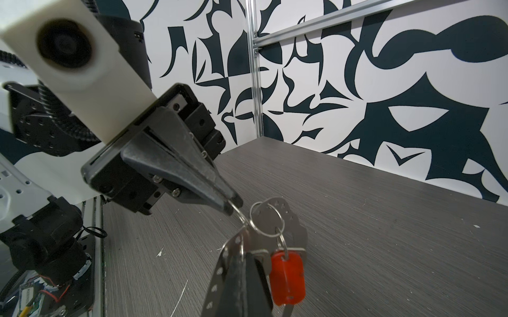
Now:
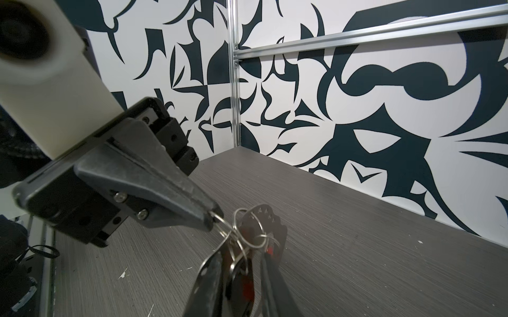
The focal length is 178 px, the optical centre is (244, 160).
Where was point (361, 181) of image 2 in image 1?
[399, 164]
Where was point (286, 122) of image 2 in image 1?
[311, 107]
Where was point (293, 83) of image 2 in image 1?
[317, 64]
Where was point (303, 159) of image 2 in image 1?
[331, 144]
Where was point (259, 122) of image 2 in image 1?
[281, 110]
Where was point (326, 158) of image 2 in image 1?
[357, 141]
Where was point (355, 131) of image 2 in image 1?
[390, 108]
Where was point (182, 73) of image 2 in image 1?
[203, 67]
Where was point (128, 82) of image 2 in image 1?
[156, 80]
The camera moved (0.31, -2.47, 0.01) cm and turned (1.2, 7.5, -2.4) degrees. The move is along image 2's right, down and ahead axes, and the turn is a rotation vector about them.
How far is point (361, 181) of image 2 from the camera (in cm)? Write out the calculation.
In image 1: (399, 164)
Lens distortion: small
Corrected for the turn = (399, 164) rotated by (-1.2, -7.5, 2.4) degrees = (362, 173)
Parallax in y = 173 - 181 = -8 px, too small to triangulate
Depth by eye ≈ 56.2 cm
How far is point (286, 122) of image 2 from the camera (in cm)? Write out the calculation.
In image 1: (311, 107)
Lens distortion: small
Corrected for the turn = (311, 107) rotated by (-1.2, -7.5, 2.4) degrees = (287, 115)
Parallax in y = 115 - 122 = -7 px, too small to triangulate
Depth by eye ≈ 70.3 cm
